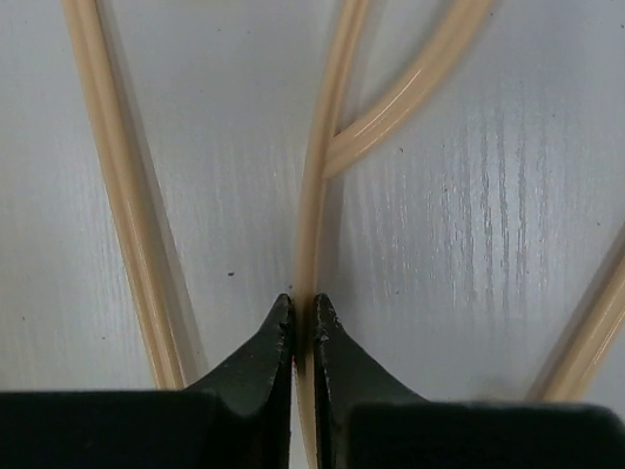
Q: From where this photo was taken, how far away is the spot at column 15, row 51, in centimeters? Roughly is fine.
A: That's 15 centimeters.
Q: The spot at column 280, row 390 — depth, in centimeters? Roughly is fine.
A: I'd estimate 7 centimeters.
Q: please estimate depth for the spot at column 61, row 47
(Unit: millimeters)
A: Roughly 146 millimeters from the viewpoint.
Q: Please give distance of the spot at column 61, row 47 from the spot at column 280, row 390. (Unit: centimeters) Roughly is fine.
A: I'd say 13 centimeters.
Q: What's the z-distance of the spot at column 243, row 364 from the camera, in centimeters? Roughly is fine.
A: About 9 centimeters.
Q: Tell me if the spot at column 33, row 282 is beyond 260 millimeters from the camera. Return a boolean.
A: False
